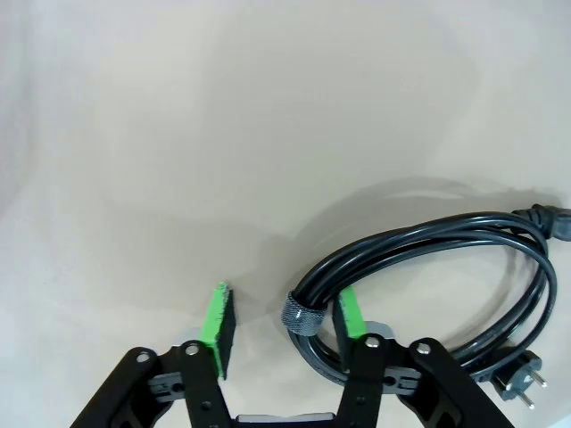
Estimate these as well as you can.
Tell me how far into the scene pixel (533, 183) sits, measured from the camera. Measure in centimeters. Around 14.4 cm
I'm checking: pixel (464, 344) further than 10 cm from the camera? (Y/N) Y
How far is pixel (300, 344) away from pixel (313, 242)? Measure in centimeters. Around 4.9 cm
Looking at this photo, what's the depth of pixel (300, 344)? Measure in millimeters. Around 146 mm
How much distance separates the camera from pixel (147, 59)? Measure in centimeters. Around 12.3 cm
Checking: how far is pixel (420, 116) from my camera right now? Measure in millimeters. Around 134 mm
